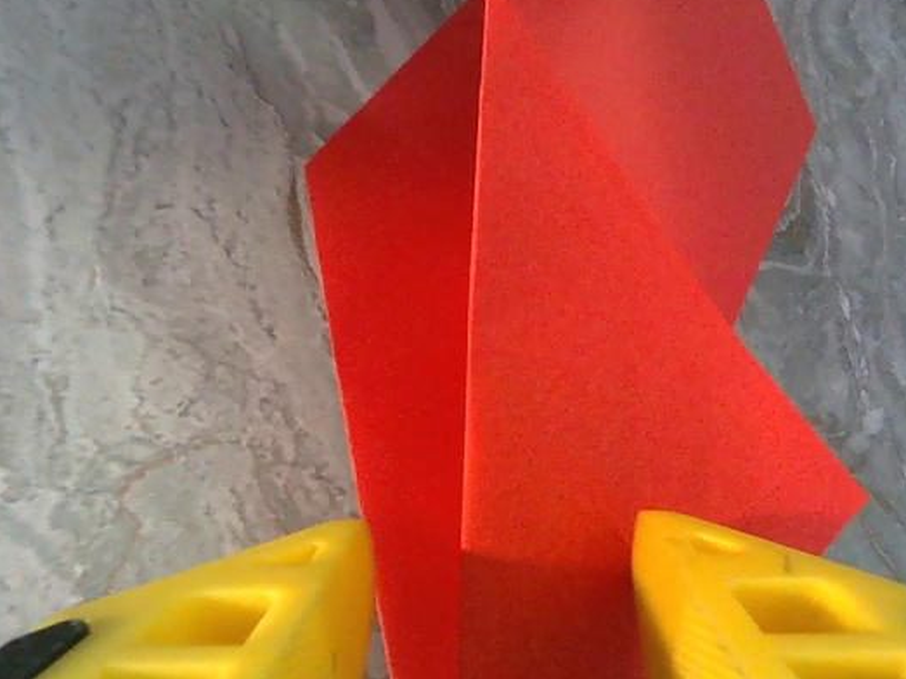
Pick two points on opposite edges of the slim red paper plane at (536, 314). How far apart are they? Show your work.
True size ≈ 9.1 cm
Edge pixels: (334, 346), (749, 282)
Apparent size = √((749 − 334)² + (346 − 282)²) = 420 px
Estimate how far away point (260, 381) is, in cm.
12.6
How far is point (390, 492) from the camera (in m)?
0.116
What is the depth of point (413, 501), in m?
0.113
